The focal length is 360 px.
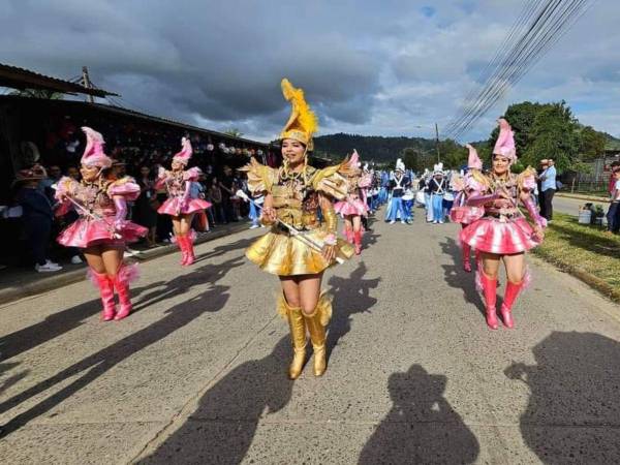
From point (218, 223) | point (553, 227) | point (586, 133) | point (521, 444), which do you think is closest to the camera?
point (521, 444)

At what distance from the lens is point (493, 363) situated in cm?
326

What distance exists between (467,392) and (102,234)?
4.29 metres

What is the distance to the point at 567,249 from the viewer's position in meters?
7.79

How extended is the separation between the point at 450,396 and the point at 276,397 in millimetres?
1325

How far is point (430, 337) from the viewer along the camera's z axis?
12.6 ft

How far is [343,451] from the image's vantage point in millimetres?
2252

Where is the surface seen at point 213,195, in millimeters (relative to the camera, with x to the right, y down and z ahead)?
(-3824, -1452, 14438)

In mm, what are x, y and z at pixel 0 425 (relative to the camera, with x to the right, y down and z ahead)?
(-2220, 1383, 2617)

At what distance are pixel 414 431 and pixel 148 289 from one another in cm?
499

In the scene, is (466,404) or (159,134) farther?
(159,134)

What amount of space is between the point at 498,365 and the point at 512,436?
99cm

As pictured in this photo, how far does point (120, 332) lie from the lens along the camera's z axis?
4.30m

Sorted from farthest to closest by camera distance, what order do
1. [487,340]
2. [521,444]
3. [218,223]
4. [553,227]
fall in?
[218,223], [553,227], [487,340], [521,444]

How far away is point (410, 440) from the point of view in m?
2.31

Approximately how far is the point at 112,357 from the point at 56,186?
242cm

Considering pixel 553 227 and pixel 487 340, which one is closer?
pixel 487 340

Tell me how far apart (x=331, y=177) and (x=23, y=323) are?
449cm

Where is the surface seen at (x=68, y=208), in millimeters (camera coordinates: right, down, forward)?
(-3178, -320, 4805)

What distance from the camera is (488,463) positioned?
6.90 feet

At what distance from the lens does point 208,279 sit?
6.55m

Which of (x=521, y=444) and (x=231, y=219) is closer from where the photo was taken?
(x=521, y=444)

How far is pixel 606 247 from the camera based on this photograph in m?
7.79
